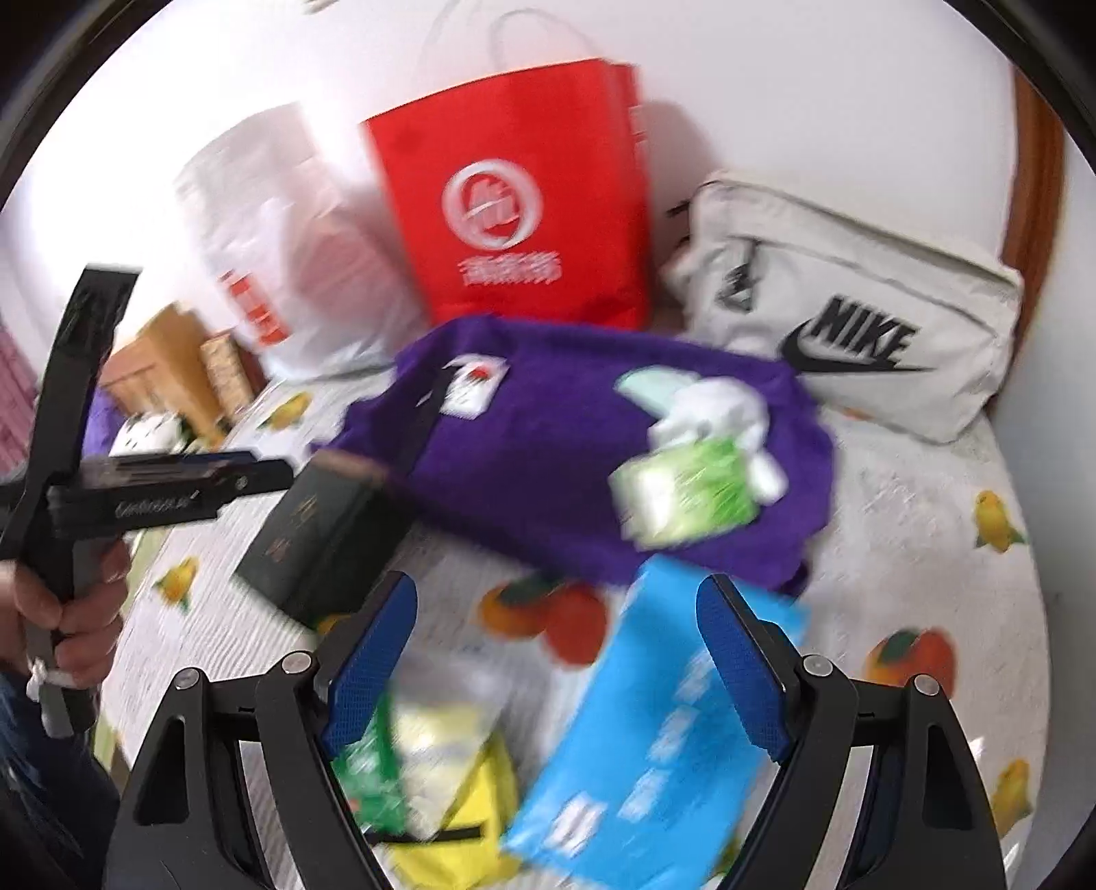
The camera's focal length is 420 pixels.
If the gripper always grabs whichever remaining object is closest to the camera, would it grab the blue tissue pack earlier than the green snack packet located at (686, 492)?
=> Yes
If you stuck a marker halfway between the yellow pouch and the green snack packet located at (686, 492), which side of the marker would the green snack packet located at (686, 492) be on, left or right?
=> Right
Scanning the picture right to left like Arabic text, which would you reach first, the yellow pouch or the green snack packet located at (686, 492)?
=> The green snack packet
